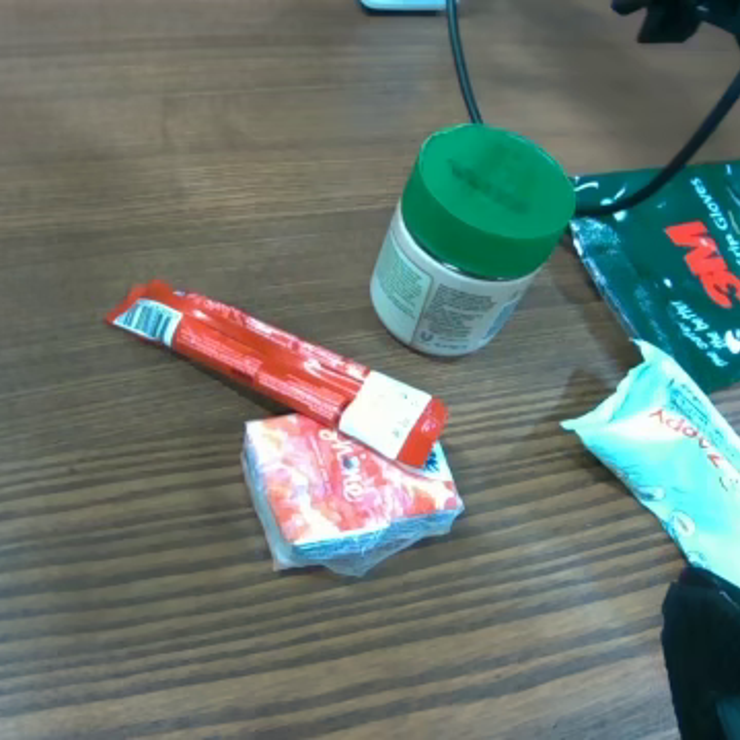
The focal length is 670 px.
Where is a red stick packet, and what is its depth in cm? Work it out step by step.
Pixel: (350, 397)
Opposite edges: (265, 393), (292, 335)
Apparent size = sqrt((292 - 265)^2 + (393 - 335)^2) = 64 px
Real size: about 2.5 cm
Depth = focal length * real size / apparent size = 670 * 2.5 / 64 = 26.2 cm
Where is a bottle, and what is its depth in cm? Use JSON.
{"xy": [488, 204], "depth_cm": 25.5}
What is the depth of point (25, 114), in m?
0.357
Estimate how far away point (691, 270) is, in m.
0.361
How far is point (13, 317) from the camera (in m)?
0.288
